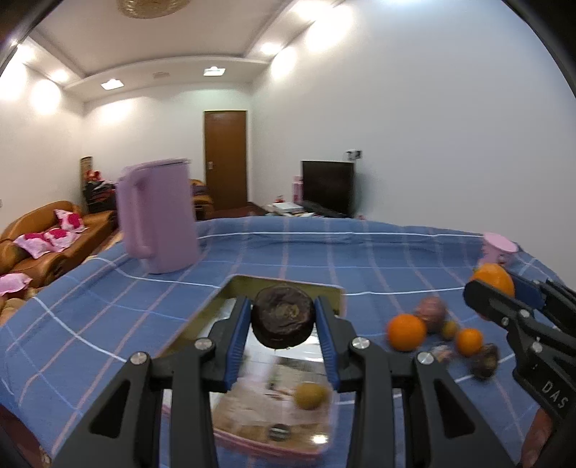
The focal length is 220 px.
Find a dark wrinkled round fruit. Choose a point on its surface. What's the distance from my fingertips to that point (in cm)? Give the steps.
Where the fingertips would meet: pixel (281, 303), depth ≈ 13.1 cm
Dark wrinkled round fruit: pixel (282, 316), depth ≈ 11.2 cm
Ahead = object depth - fingertip depth = 11.2 - 13.1 = -1.9 cm
Right of the fingertips ≈ 0.0 cm
Down from the fingertips ≈ 0.2 cm
Distance = √(ahead² + right² + down²) = √((-1.9)² + 0.0² + 0.2²) = 1.9 cm
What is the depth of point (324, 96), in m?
1.811
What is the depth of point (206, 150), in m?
3.827
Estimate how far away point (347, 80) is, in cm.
146.5
